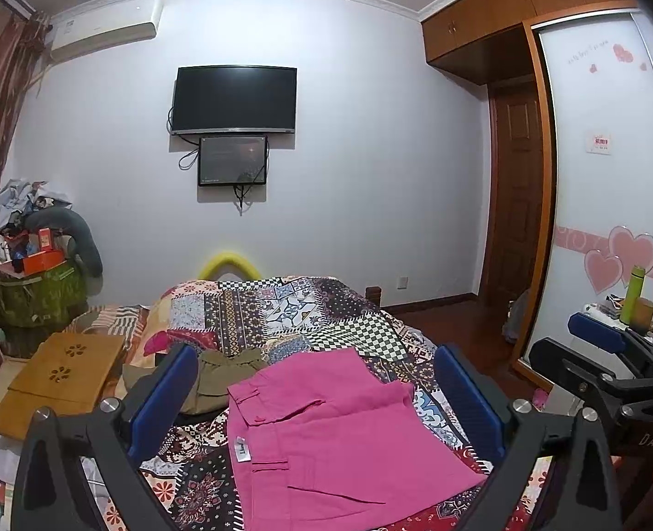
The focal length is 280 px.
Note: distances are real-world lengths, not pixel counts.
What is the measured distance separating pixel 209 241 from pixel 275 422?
1.41 metres

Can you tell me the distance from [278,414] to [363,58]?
82.50 inches

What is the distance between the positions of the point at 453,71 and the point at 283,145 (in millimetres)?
1617

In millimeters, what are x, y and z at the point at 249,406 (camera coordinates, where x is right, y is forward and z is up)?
(-137, 453, -254)

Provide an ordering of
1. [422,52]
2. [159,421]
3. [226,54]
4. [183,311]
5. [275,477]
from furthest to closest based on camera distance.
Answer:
[422,52]
[226,54]
[183,311]
[275,477]
[159,421]

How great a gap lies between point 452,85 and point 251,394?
2556mm

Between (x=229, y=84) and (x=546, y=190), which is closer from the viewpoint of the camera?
(x=546, y=190)

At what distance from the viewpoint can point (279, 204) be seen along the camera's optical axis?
1692mm

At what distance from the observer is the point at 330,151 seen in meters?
1.71

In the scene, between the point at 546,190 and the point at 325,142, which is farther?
the point at 325,142

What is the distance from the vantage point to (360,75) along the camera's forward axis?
162.5 cm

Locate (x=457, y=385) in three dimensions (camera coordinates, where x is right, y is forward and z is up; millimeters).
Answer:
(50, 92, -45)

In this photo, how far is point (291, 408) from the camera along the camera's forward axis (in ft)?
1.45

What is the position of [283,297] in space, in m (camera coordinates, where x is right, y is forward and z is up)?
(-0.153, 0.988, -0.113)

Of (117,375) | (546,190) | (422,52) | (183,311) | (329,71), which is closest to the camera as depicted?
(117,375)

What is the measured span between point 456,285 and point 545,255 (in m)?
1.30

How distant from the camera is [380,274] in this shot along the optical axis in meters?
2.08

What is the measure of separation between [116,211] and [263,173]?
0.95 meters

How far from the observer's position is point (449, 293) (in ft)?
7.87

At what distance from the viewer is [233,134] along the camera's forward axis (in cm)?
143.7

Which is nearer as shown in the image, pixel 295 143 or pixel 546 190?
pixel 546 190

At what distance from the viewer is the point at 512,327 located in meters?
1.62

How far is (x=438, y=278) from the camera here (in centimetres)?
229.8
